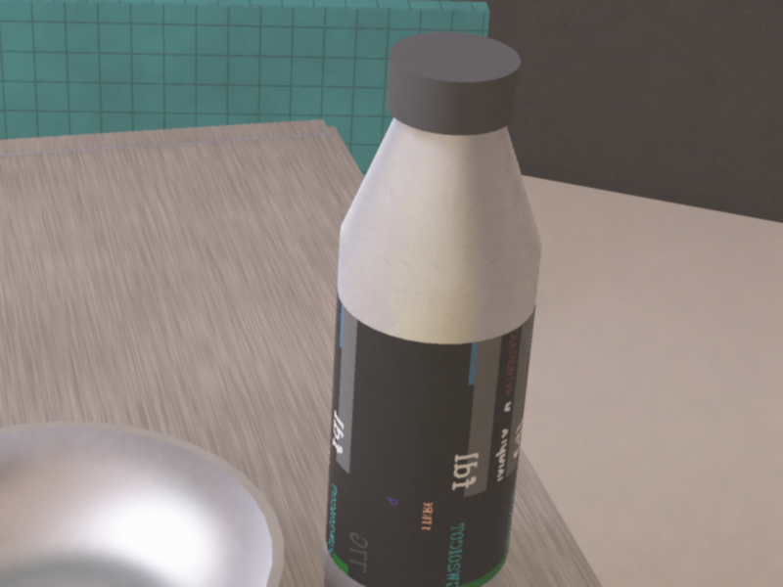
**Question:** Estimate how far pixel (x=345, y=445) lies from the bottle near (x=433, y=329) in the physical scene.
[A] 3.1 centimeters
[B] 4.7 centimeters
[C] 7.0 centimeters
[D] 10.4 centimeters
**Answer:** B

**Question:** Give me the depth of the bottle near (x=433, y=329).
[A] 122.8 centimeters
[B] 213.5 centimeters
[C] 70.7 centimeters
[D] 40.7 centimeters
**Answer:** D

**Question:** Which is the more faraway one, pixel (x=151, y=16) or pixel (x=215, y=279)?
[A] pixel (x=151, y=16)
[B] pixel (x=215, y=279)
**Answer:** A

